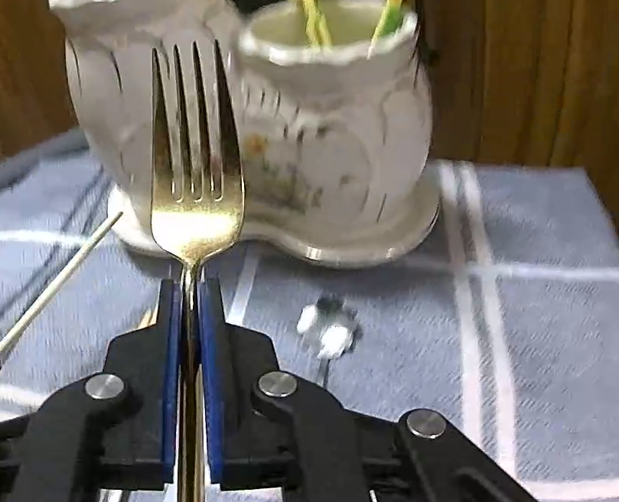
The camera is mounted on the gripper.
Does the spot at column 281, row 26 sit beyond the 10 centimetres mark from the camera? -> yes
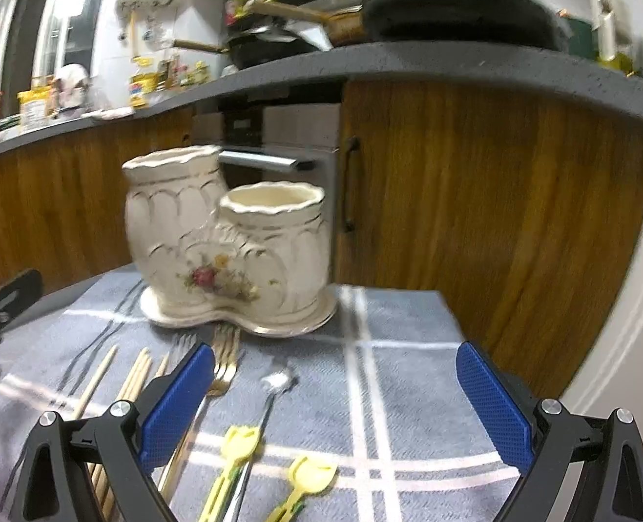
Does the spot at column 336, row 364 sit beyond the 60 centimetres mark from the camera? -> no
